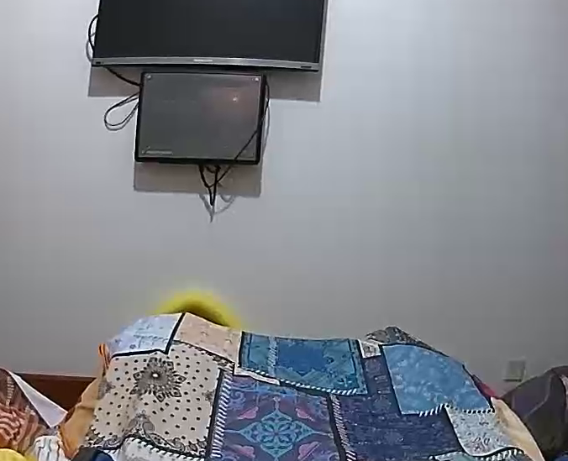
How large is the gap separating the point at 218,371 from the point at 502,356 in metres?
1.37

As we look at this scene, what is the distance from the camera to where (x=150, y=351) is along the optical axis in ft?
2.88

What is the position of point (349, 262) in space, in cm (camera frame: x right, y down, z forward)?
(22.0, 10.7, 174.0)

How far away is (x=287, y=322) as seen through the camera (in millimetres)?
1749

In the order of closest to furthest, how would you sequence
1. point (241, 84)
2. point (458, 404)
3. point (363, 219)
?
point (458, 404) < point (241, 84) < point (363, 219)

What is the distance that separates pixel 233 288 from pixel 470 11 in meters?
1.30

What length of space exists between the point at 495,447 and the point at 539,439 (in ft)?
3.03

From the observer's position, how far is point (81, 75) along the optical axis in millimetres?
1609

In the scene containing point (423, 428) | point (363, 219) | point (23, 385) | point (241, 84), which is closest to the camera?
point (423, 428)

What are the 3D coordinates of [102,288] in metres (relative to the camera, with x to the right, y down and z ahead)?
(-0.624, 0.182, 1.684)

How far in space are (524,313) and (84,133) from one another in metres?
1.73

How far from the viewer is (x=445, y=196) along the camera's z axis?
1.74 m

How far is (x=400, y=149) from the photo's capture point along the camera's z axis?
171.1 centimetres

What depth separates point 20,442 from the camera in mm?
940

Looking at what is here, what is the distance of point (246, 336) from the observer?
109.2 cm

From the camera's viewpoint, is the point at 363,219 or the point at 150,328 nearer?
the point at 150,328

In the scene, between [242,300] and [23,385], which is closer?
[23,385]

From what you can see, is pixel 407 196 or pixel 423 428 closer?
pixel 423 428

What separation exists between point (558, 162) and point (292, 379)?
140.3 cm

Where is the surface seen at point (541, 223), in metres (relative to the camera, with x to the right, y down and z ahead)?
(0.962, -0.049, 1.776)

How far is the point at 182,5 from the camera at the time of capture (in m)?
1.54

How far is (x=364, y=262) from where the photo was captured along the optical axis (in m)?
1.74

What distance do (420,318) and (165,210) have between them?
0.97 metres
